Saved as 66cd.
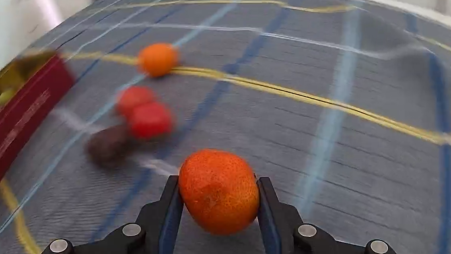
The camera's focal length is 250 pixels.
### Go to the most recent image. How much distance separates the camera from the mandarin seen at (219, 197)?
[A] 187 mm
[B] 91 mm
B

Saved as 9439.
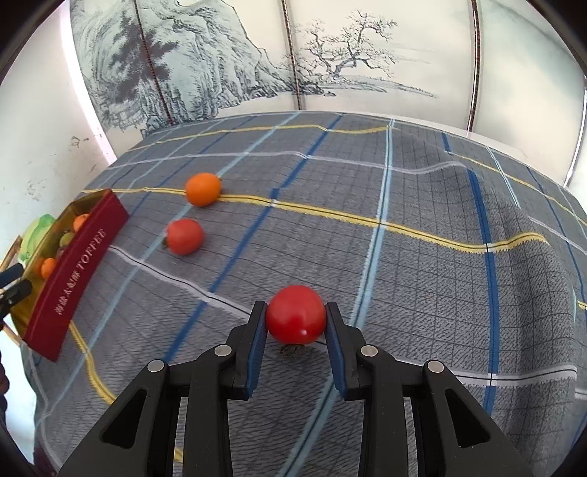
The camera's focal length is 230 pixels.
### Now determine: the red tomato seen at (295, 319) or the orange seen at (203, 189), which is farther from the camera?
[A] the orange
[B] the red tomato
A

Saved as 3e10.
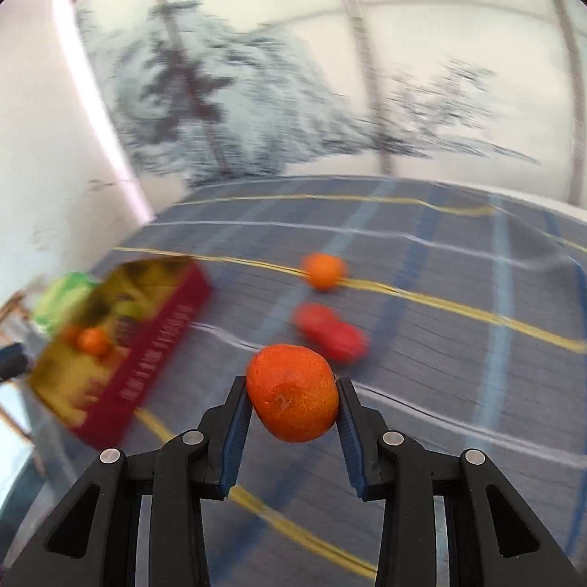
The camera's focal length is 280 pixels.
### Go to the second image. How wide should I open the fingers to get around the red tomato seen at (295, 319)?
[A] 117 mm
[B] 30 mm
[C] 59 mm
B

